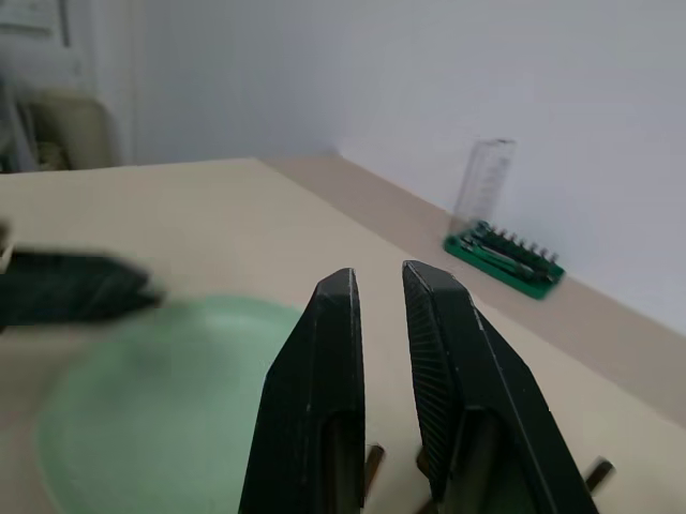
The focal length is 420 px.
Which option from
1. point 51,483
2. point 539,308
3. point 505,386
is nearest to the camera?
point 505,386

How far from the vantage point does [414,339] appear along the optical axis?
0.268 ft

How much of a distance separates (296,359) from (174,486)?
0.747ft

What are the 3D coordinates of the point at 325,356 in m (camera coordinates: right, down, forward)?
(-0.002, 0.015, 0.065)

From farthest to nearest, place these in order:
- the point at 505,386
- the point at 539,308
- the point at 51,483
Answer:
the point at 539,308 → the point at 51,483 → the point at 505,386

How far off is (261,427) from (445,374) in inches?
1.11

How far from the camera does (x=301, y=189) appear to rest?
68.3 cm

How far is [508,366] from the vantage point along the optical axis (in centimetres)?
6.4

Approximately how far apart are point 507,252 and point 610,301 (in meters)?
0.147

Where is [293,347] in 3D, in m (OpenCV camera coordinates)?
(-0.007, 0.015, 0.069)

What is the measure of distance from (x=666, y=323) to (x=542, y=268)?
6.43 inches

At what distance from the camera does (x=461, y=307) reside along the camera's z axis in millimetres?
73

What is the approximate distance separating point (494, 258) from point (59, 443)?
19.55 inches

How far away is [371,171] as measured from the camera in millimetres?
803

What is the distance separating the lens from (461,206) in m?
0.672

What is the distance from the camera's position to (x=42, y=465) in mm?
224

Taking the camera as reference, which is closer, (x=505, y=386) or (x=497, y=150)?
(x=505, y=386)

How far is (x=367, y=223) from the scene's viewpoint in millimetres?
613

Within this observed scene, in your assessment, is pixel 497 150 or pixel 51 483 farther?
pixel 497 150

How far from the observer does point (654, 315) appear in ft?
1.764

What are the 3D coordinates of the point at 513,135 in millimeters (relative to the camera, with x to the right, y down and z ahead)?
(251, -173, 601)

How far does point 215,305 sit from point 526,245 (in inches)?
18.30

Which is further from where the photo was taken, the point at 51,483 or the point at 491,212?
the point at 491,212
